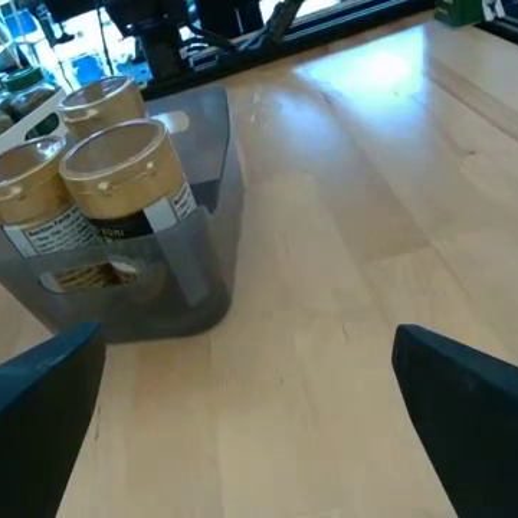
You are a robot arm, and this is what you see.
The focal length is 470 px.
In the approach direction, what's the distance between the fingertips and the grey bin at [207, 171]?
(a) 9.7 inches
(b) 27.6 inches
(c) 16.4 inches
a
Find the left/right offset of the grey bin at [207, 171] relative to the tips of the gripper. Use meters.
Left: 0.011 meters.
